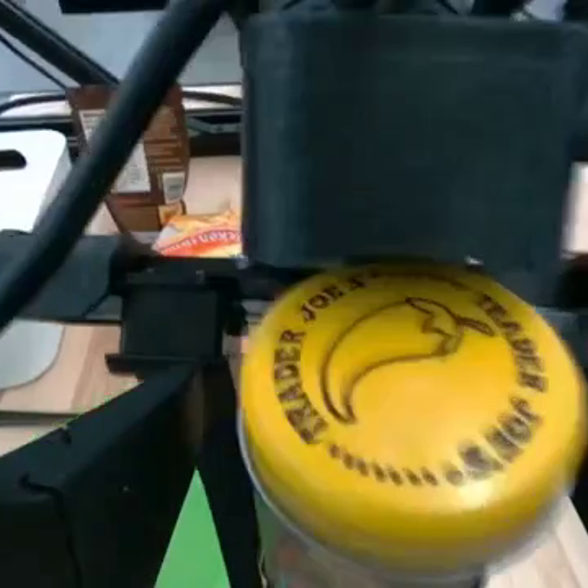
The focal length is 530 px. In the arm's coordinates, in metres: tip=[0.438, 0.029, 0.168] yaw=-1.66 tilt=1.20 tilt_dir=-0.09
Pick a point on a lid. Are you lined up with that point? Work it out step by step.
Lid: pixel (417, 400)
Where the gripper would land if lowered straight down: below the image
Error right in the image ≈ 0.002 m
Error up in the image ≈ -0.023 m (as if seen from straight overhead; perspective puts the point's pixel above the landing spot)
Image right, in the arm's axes = (cos(yaw), sin(yaw)) = (cos(-1.66), sin(-1.66)) = (-0.089, -0.996)
Image up, in the arm's axes = (-sin(yaw), cos(yaw)) = (0.996, -0.089)
Move = error right * image right + error up * image up = 0.002 * (-0.089, -0.996) + (-0.023) * (0.996, -0.089) = (-0.023, 0.000) m
Goal = tip + move = (0.438, 0.029) + (-0.023, 0.000) = (0.415, 0.029) m
Length of the move = sqrt((-0.023)^2 + 0.000^2) = 0.023 m
Lined up (within 0.02 m)? 0.023 >= 0.02, so no
